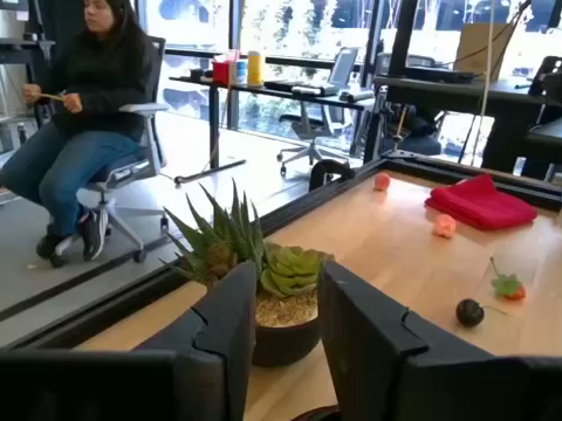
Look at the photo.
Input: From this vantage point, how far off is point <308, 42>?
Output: 331 centimetres
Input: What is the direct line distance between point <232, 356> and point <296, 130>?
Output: 313 centimetres
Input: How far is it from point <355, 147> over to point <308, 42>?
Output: 107 centimetres
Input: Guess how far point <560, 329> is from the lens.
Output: 38 centimetres
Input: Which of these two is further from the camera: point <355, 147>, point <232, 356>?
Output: point <355, 147>
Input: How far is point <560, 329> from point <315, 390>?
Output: 26 centimetres
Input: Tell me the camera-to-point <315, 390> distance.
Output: 29 centimetres
